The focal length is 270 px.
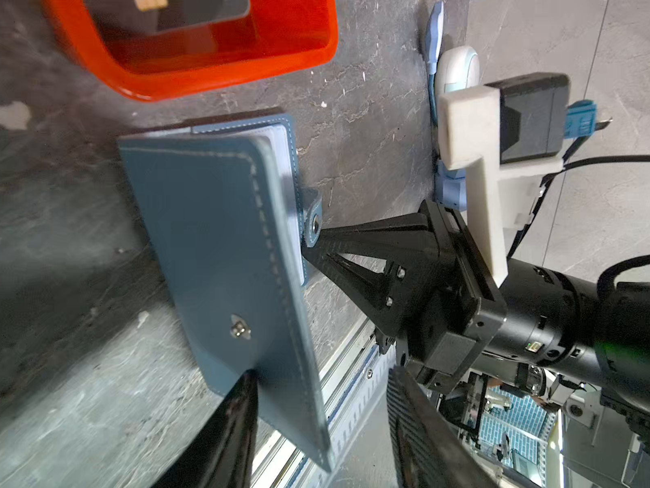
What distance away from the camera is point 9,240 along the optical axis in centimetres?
7.8

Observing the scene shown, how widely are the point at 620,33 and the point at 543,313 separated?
50.6cm

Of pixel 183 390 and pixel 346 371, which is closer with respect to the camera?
pixel 183 390

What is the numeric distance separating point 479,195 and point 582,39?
0.506 m

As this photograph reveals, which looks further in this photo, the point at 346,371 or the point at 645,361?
the point at 346,371

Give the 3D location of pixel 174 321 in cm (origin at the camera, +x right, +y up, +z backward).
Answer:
(-6.6, -3.2, -12.2)

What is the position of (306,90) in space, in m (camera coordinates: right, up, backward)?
(-0.011, 0.087, -0.161)

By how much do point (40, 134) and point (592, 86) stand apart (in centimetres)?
64.7

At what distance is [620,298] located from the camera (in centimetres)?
13.8

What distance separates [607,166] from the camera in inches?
17.56

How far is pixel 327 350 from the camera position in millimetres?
241

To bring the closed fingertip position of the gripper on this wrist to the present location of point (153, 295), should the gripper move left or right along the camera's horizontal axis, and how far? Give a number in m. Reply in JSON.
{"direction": "left", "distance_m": 0.070}

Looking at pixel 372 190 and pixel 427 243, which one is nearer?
pixel 427 243

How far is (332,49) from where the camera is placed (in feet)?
0.372

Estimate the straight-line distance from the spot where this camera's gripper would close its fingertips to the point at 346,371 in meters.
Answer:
0.200

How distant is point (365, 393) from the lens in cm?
32.7

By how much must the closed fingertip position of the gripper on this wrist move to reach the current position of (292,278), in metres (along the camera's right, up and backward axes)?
(-0.008, 0.039, 0.027)

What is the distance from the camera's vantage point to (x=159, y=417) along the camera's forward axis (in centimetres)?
12.6

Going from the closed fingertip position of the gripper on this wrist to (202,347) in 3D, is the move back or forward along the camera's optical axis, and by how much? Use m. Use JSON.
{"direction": "forward", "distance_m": 0.023}

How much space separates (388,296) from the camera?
167mm

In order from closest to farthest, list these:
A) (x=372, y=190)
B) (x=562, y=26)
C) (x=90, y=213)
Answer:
1. (x=90, y=213)
2. (x=372, y=190)
3. (x=562, y=26)

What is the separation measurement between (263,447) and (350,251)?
14.0 centimetres

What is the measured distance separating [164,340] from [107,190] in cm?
6.3

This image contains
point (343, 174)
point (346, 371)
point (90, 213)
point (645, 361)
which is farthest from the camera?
point (346, 371)

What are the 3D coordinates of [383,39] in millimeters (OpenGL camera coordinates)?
(50, 163, -224)

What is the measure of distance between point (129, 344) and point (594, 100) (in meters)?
0.652

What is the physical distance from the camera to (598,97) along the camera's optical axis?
1.381 ft
